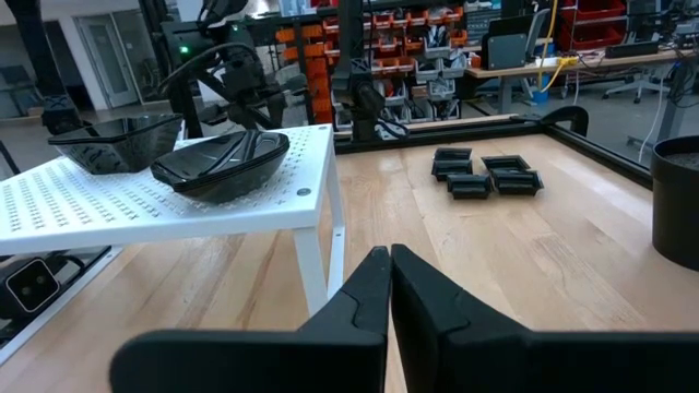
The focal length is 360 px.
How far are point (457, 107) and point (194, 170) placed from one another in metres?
2.357

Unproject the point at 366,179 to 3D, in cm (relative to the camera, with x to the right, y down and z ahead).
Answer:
(2.8, -3.3, 61.0)

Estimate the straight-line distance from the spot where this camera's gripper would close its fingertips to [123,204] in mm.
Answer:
224

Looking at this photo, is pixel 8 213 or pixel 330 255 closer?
pixel 8 213

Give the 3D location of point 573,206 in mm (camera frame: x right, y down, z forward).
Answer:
(283, 10, 445)

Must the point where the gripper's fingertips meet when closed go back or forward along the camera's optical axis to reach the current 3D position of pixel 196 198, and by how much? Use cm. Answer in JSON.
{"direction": "forward", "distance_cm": 10.0}

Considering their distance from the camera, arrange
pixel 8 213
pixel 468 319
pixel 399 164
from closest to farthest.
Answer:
pixel 468 319, pixel 8 213, pixel 399 164

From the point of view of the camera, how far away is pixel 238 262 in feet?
1.376

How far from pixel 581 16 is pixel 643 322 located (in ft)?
14.272

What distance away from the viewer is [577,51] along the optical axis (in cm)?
224.7

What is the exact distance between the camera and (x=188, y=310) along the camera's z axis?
0.349 meters

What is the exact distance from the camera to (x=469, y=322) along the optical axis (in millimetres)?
61

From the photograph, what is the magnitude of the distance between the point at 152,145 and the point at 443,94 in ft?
7.062

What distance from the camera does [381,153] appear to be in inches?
28.76

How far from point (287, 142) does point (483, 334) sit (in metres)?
0.211

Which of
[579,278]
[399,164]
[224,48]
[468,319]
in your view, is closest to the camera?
[468,319]

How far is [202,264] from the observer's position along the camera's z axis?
0.424m

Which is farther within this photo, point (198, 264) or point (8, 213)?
point (198, 264)

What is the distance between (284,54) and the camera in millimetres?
2803

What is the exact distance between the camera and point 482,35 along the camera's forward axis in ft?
7.390

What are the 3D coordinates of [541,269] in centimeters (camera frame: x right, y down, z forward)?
(18.7, 6.9, 34.5)

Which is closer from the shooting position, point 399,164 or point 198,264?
point 198,264

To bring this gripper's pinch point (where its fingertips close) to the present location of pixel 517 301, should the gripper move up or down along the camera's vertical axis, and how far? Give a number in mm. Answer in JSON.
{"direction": "down", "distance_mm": 71}

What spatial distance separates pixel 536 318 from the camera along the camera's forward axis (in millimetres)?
289

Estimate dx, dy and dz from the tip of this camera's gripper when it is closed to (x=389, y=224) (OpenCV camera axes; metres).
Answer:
(0.040, 0.014, 0.350)

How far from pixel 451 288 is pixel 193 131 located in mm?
768

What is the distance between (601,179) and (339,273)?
1.341 feet
